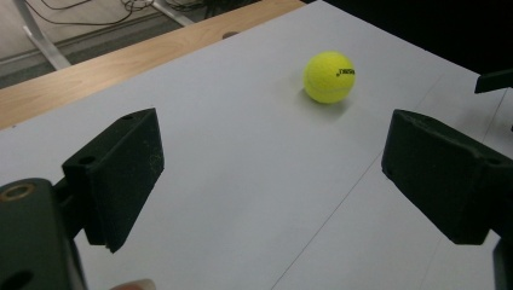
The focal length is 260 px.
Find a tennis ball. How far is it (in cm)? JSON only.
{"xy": [328, 75], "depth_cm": 31.6}
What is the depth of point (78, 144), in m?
0.269
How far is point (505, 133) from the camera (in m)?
0.371
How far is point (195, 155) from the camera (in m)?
0.279
